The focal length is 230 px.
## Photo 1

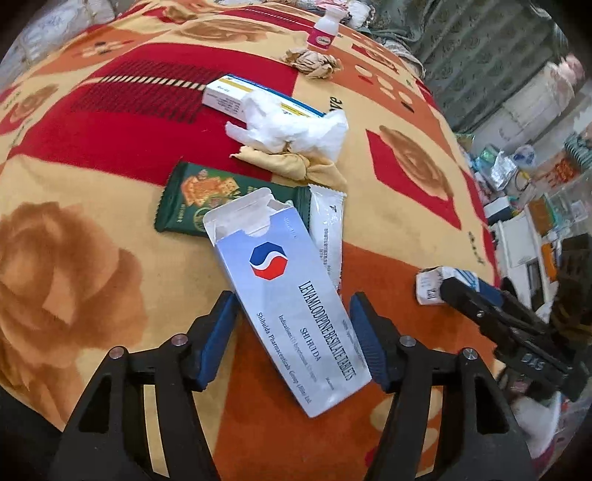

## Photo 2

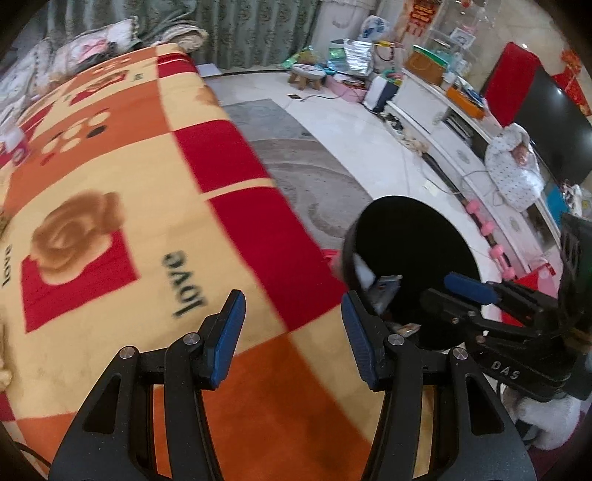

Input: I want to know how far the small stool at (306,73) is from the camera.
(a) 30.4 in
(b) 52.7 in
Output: b
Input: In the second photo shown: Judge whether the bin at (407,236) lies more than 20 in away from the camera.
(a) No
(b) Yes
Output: a
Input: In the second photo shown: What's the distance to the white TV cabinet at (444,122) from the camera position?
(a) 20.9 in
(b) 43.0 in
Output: b
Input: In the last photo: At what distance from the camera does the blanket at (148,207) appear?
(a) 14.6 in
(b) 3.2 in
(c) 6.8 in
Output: c
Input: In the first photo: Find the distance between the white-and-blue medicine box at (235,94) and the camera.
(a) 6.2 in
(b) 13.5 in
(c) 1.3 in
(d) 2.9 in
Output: a
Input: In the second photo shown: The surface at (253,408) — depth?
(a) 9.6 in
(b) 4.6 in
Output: b
